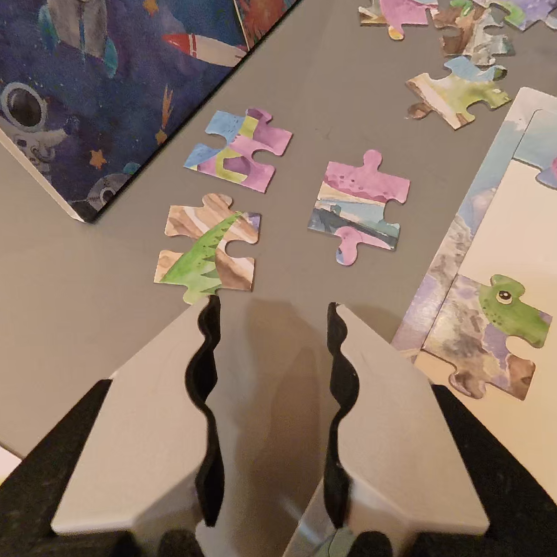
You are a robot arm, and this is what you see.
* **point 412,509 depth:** 5.9 cm
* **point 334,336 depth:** 12.6 cm
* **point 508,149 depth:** 22.8 cm
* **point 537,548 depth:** 5.2 cm
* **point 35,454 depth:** 7.0 cm
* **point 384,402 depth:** 8.4 cm
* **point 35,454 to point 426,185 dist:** 21.1 cm
